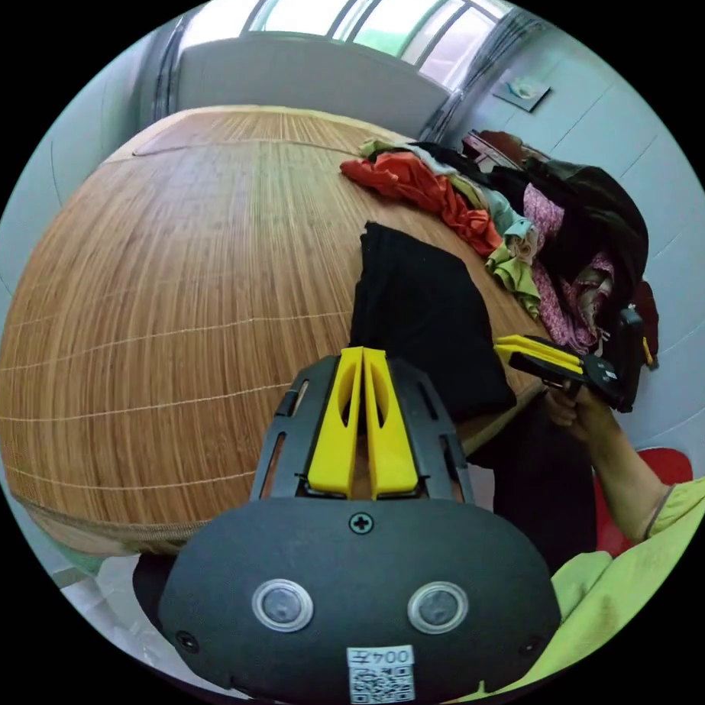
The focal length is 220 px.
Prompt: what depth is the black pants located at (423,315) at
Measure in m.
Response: About 0.274 metres

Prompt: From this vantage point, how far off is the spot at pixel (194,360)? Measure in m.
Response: About 0.179 metres

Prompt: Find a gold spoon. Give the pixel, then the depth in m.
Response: Can't see any gold spoon

